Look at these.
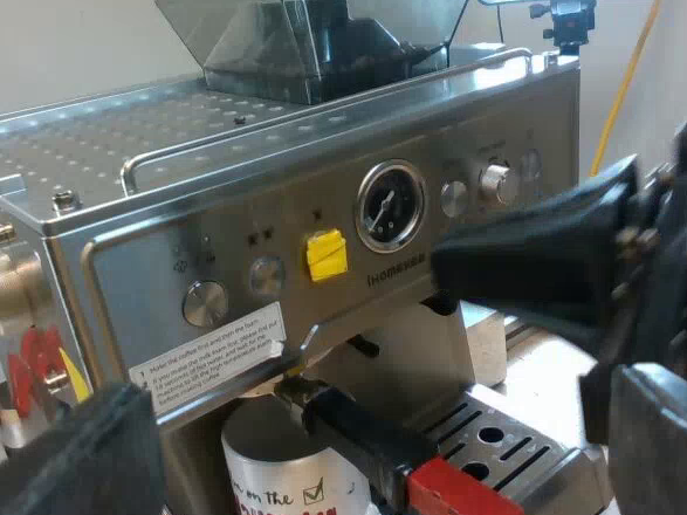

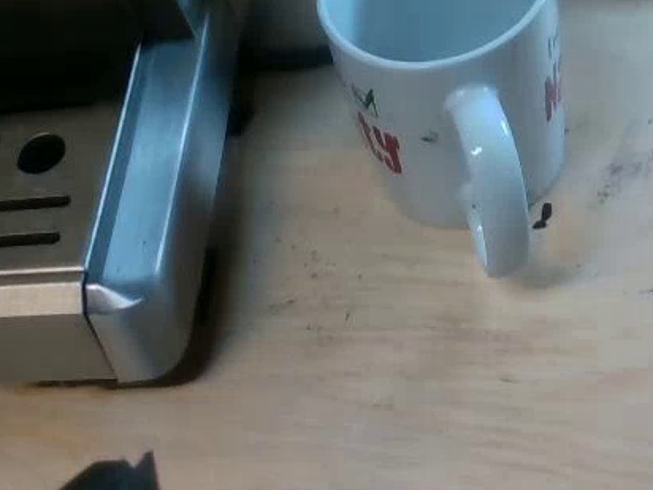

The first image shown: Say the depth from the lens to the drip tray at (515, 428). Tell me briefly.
Close to 527 millimeters.

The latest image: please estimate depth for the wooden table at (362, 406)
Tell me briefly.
354 millimeters from the camera.

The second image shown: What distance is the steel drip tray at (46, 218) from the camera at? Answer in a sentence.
The camera is 367 millimeters from the steel drip tray at (46, 218).

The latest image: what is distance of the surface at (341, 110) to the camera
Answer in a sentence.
I'd estimate 436 millimeters.

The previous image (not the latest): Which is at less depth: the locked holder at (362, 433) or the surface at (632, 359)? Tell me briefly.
the surface at (632, 359)

